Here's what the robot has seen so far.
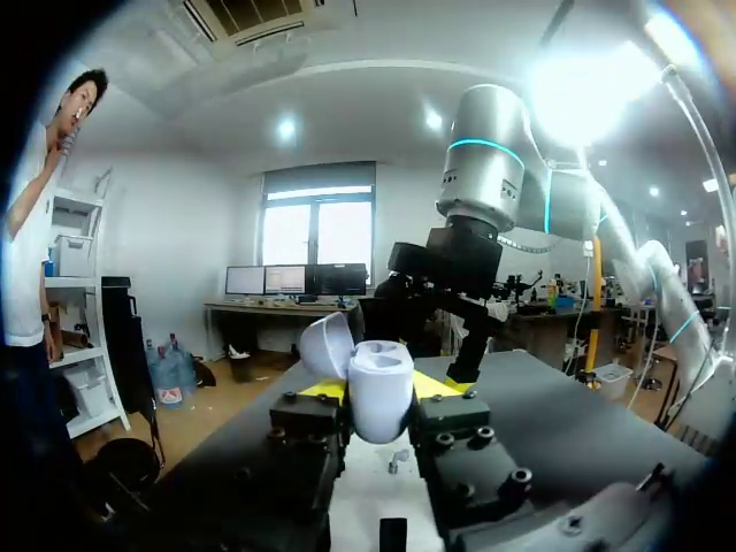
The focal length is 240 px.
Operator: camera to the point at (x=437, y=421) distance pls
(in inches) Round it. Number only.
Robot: 3
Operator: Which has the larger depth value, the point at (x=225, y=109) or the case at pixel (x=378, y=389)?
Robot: point at (x=225, y=109)
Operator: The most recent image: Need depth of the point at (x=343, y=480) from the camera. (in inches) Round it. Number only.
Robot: 8
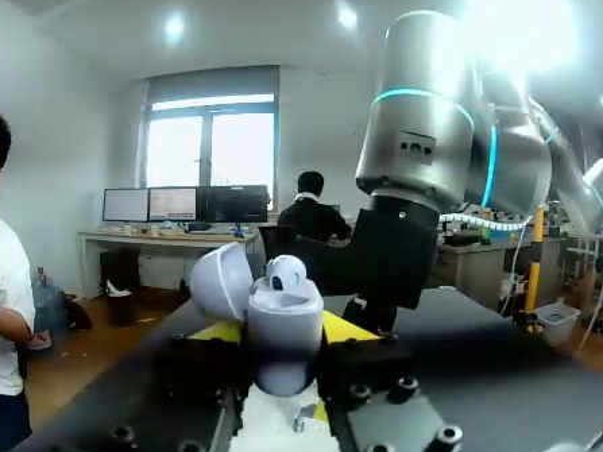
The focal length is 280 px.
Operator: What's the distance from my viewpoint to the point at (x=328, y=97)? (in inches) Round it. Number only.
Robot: 112
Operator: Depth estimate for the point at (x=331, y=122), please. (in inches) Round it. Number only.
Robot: 113
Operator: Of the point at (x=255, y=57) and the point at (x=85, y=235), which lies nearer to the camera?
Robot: point at (x=85, y=235)
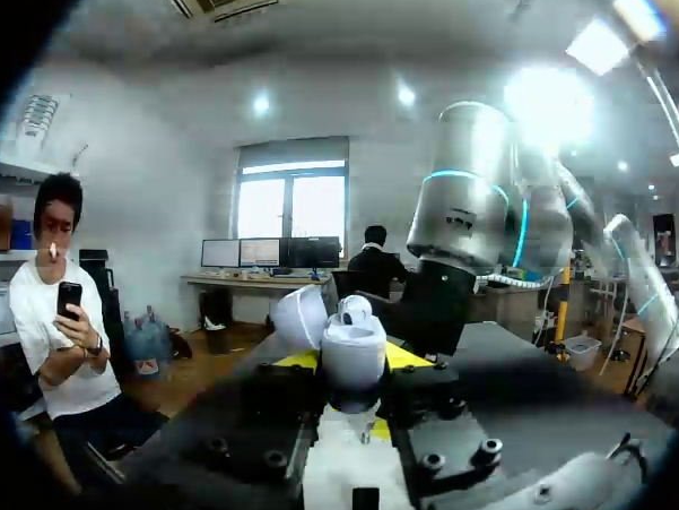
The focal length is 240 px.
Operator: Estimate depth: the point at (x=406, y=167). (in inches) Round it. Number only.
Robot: 112
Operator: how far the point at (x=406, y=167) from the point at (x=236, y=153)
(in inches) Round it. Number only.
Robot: 96
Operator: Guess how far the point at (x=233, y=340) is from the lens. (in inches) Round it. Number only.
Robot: 92
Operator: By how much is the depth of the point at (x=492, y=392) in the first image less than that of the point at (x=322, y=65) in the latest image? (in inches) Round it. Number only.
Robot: 49
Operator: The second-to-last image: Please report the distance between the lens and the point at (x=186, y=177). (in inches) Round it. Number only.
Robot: 117
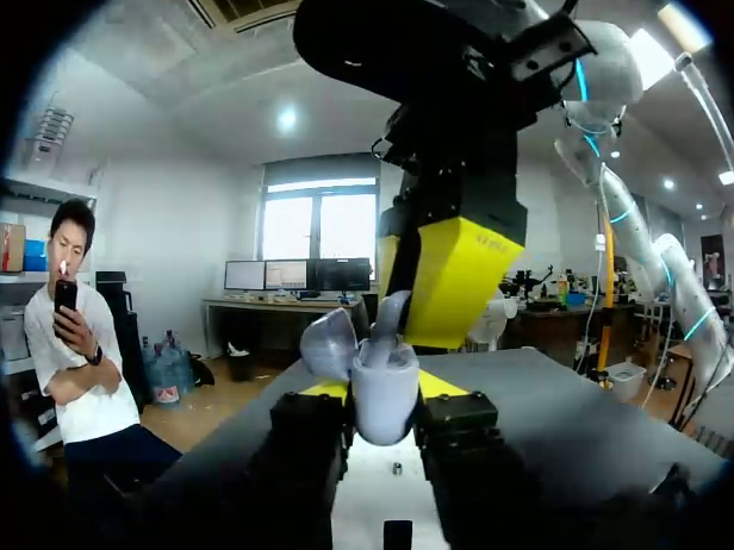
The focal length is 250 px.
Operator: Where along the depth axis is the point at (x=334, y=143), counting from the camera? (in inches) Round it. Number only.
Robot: 107
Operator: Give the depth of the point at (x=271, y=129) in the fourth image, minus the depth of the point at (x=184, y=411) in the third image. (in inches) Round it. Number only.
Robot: 82
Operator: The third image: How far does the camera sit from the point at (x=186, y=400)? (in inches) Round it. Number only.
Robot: 44
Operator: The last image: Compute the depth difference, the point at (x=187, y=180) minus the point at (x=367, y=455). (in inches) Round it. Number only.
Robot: 73
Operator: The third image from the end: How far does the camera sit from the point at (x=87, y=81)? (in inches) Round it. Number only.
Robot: 81
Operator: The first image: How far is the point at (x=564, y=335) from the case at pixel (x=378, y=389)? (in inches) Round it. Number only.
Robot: 68
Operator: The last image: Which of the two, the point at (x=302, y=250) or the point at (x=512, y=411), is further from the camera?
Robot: point at (x=302, y=250)
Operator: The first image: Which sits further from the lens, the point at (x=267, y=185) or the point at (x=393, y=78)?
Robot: point at (x=267, y=185)
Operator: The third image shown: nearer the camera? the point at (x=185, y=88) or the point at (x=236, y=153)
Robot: point at (x=185, y=88)
